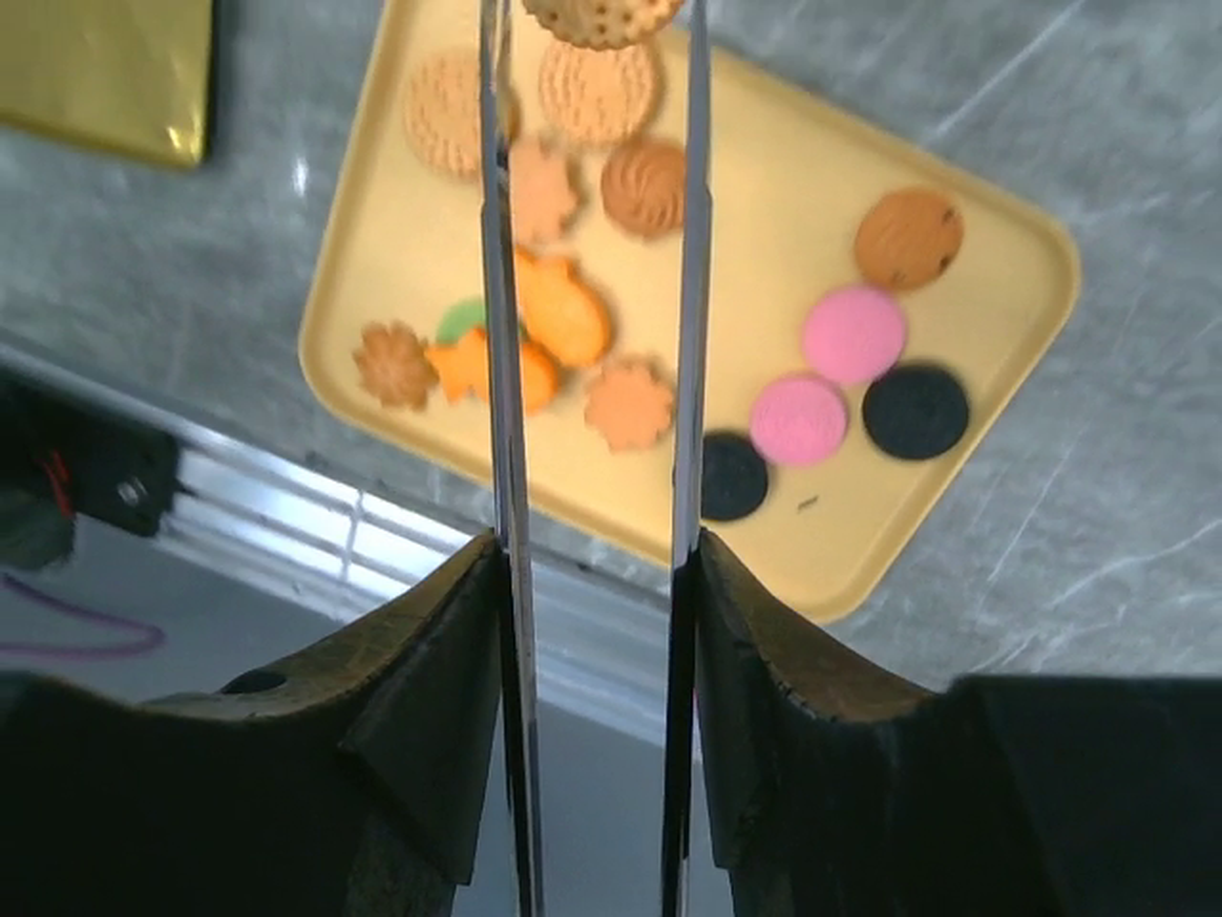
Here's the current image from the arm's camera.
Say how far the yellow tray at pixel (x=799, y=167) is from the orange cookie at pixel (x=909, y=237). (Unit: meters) About 0.055 meters apart.
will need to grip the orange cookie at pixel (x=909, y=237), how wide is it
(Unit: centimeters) About 4.3 centimeters across.
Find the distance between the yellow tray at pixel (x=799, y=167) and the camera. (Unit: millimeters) Its depth is about 312 millimeters.
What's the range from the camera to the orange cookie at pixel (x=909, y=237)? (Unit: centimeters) Its depth is about 31.1 centimeters.
